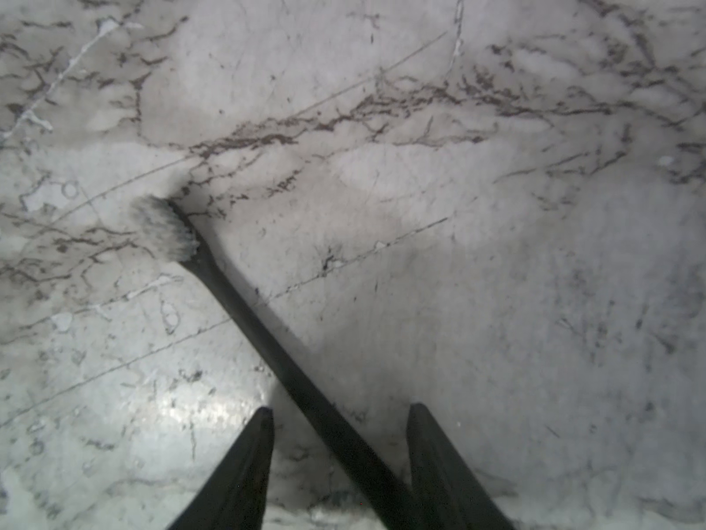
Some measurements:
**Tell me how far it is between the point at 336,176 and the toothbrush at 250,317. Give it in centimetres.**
5

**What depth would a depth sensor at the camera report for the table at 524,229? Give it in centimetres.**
9

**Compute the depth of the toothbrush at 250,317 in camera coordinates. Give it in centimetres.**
9

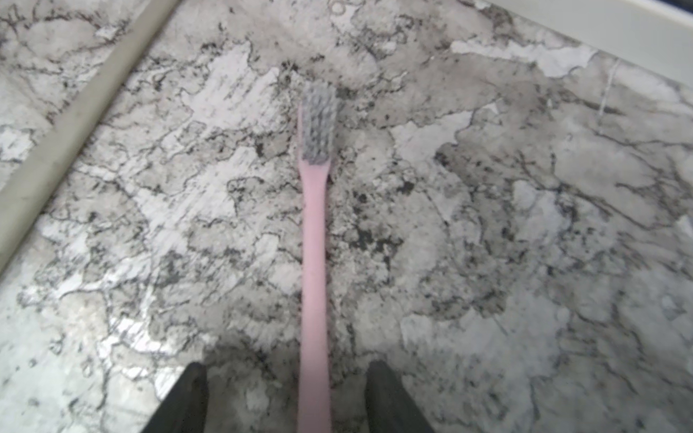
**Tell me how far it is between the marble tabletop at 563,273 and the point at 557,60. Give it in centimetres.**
6

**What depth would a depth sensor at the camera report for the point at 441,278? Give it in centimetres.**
10

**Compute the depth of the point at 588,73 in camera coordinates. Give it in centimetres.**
12

